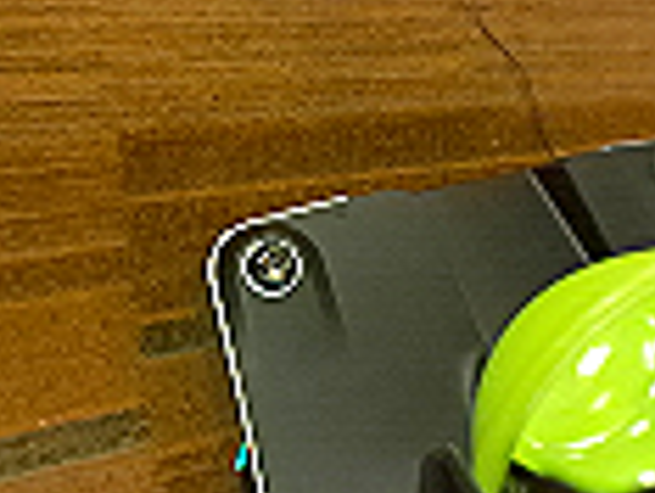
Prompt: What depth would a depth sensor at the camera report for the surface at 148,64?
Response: That's 853 millimetres.

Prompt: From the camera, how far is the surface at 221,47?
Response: 883 millimetres.

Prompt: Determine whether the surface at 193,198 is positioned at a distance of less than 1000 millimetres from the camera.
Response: Yep

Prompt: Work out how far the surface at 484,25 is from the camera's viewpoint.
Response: The surface at 484,25 sits about 995 millimetres away.

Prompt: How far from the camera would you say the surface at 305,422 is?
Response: About 442 millimetres from the camera.

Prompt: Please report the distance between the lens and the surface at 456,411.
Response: About 455 millimetres from the camera.

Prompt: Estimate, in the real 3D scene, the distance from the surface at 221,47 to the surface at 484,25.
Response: That's roughly 515 millimetres.

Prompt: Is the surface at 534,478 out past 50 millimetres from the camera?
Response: Yep

